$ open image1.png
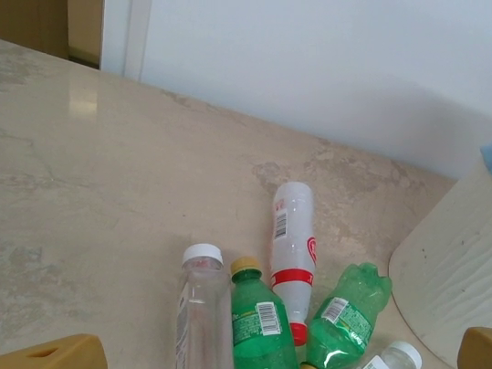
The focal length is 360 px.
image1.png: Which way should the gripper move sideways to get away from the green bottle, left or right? Left.
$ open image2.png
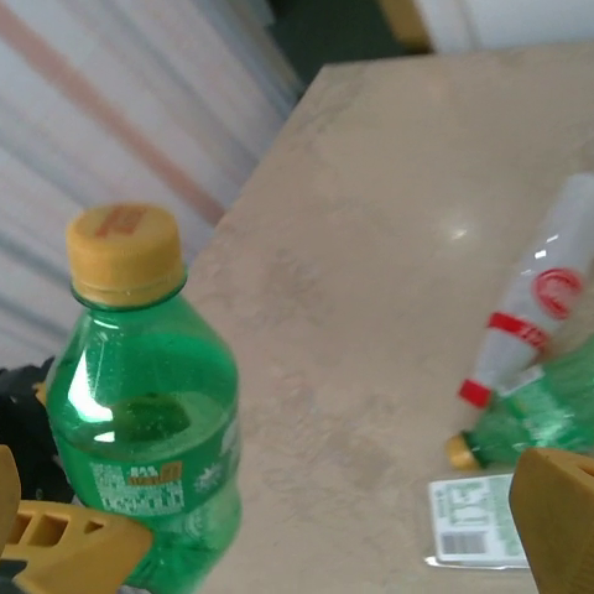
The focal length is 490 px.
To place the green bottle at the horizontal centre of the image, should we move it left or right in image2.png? Right.
